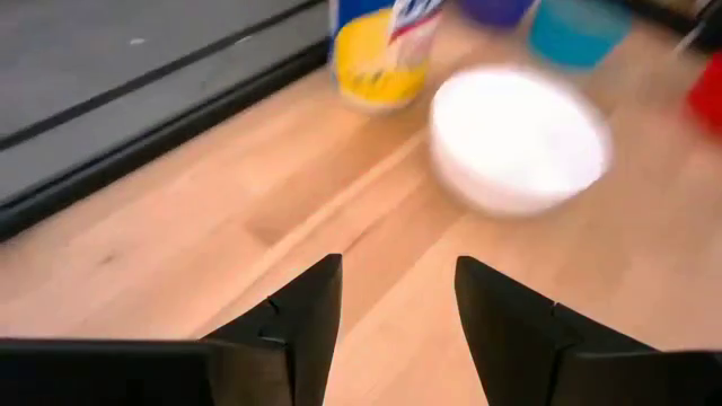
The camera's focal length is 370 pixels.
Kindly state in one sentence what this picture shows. The picture shows the two dark fingers of a gripper above a wooden surface, with a white bowl and a blue and yellow container beyond them.
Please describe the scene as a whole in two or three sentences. A pair of dark gripper fingers extends over a light wooden surface. Beyond them are a white bowl and a yellow and blue container, with teal, purple and red objects partly visible near the top and right edges. A grey surface with dark edging occupies the upper left.
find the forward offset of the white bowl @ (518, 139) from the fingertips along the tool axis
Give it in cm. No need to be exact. 26 centimeters
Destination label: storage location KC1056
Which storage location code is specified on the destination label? The specified storage location code is KC1056.
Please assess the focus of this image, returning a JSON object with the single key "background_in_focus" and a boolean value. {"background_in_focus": false}
